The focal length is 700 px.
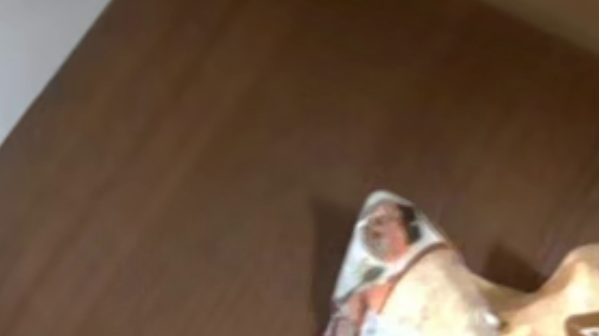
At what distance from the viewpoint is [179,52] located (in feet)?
1.911

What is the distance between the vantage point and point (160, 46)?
58.9 centimetres

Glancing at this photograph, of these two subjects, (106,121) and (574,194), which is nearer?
(574,194)

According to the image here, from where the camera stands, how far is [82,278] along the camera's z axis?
53.6 cm

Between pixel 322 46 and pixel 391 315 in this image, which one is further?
pixel 322 46

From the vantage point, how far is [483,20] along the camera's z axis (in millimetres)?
531

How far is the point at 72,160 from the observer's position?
0.572m

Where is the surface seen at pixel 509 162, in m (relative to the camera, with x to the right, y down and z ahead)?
(0.151, -0.004, 0.489)

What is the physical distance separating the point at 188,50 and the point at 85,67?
0.087 meters

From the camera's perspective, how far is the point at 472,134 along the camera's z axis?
0.502m

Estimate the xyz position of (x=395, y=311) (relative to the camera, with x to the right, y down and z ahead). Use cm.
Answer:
(6.2, 9.1, 43.8)

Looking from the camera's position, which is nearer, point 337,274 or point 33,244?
point 337,274

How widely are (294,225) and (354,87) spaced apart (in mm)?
115

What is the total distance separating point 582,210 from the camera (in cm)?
46.5

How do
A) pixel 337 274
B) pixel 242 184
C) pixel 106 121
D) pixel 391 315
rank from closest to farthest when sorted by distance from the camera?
1. pixel 391 315
2. pixel 337 274
3. pixel 242 184
4. pixel 106 121

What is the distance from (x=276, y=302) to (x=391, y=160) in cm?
13.1

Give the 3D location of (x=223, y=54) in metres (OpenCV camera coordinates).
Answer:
(-0.058, -0.089, 0.572)

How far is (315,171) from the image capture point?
52.1 cm

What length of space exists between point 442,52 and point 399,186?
0.111m

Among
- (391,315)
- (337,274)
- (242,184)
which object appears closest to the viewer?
(391,315)

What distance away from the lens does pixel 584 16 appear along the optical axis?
0.478 metres

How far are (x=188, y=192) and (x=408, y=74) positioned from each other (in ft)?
0.616

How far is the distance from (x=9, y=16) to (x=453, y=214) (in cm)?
34.9
